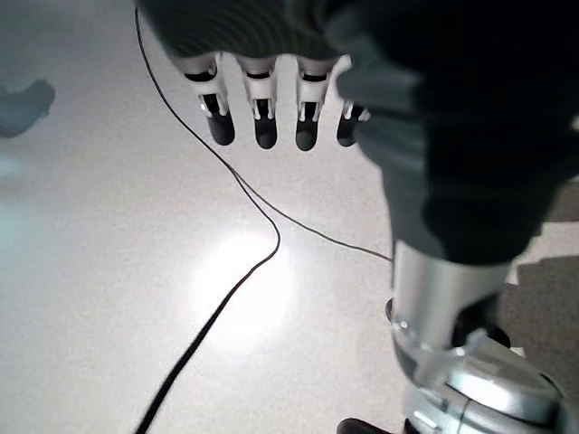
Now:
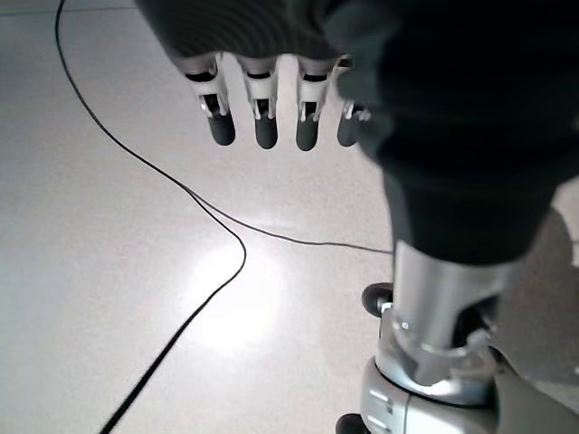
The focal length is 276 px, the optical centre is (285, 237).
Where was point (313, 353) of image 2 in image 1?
[326, 350]
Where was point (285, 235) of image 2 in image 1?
[318, 230]
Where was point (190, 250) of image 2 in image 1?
[225, 229]
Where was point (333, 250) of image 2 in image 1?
[364, 254]
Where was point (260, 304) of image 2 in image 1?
[282, 292]
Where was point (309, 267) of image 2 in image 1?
[337, 266]
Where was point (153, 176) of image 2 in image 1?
[203, 153]
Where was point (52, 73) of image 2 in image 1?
[130, 43]
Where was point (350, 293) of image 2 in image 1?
[375, 300]
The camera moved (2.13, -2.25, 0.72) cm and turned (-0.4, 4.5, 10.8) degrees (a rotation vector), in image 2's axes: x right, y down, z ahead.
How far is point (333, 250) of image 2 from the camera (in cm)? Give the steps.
Match in image 1: (364, 254)
Lens distortion: small
With the camera's turn undone = (364, 254) rotated by (0.4, -4.5, -10.8) degrees = (343, 239)
Disparity in y = 239 - 250 = -11 px
Pixels from centre = 239 - 237 = 2 px
Depth = (focal length · move down - pixels from centre · move ahead) / disparity = (276 · (-2.25) - 2 · 0.72) / (-11) = (-621 - 1.44) / (-11) = -622.44 / (-11) = 56.6 cm
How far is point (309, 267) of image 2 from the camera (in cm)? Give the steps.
Match in image 1: (337, 266)
Lens distortion: small
With the camera's turn undone = (337, 266) rotated by (0.4, -4.5, -10.8) degrees = (319, 256)
Disparity in y = 256 - 267 = -11 px
Pixels from centre = 256 - 237 = 19 px
Depth = (focal length · move down - pixels from centre · move ahead) / disparity = (276 · (-2.25) - 19 · 0.72) / (-11) = (-621 - 13.68) / (-11) = -634.68 / (-11) = 57.7 cm
